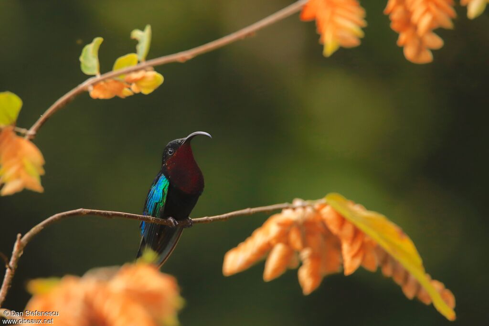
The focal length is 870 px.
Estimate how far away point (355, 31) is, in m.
0.596
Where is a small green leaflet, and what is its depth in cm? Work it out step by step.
Position in the image: (90, 57)
Opposite edges: (87, 74), (96, 37)
Apparent span = √((96 − 87)² + (74 − 37)²) = 38 px
Physical span ≈ 3.1 cm
Depth = focal length × physical span / apparent span = 870 × 3.1 / 38 = 71.0 cm
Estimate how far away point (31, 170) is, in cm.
60.2
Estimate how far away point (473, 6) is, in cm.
58.7
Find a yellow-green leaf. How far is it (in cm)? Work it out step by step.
Position in the image: (390, 244)
Opposite edges: (329, 194), (454, 312)
Apparent span = √((454 − 329)² + (312 − 194)²) = 172 px
Physical span ≈ 13.3 cm
Depth = focal length × physical span / apparent span = 870 × 13.3 / 172 = 67.3 cm
